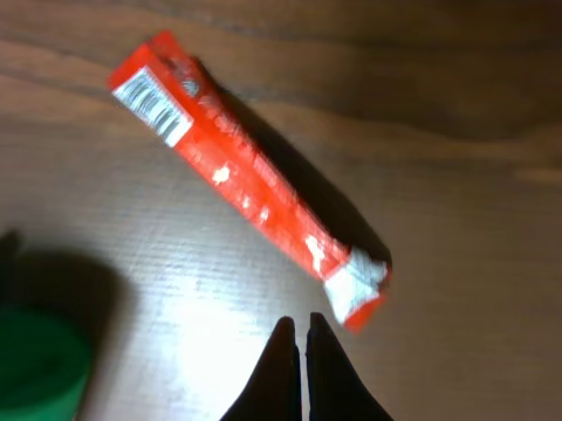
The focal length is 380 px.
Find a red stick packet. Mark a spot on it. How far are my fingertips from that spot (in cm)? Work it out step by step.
Where the fingertips would meet: pixel (292, 348), depth: about 9.5 cm
Red stick packet: pixel (162, 87), depth: about 15.0 cm
Ahead = object depth - fingertip depth = 15.0 - 9.5 = 5.5 cm
Right of the fingertips: about -5.2 cm
Down from the fingertips: about -8.3 cm
Straight-line distance = sqrt(ahead^2 + right^2 + down^2) = sqrt(5.5^2 + (-5.2)^2 + (-8.3)^2) = 11.2 cm
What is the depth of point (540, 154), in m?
0.163
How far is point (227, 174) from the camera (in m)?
0.154
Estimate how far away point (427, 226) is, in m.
0.170
